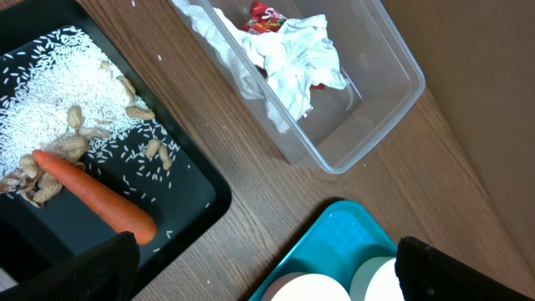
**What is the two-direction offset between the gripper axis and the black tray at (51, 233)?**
The in-plane displacement from the gripper axis to the black tray at (51, 233) amounts to 0.214 metres left and 0.117 metres down.

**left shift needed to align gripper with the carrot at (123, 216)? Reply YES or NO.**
YES.

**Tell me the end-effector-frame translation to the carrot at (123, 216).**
The hand-frame displacement from the fingertips to the carrot at (123, 216) is 0.142 metres left, 0.101 metres down and 0.138 metres forward.

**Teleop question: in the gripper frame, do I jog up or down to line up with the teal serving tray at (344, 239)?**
In gripper coordinates, the vertical direction toward the teal serving tray at (344, 239) is down.

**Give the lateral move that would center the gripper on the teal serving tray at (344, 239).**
Roughly 0.109 metres right for the teal serving tray at (344, 239).

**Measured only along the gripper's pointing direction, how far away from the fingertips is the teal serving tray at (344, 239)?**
Still 0.221 metres.

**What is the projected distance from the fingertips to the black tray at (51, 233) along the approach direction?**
Around 0.131 metres forward.

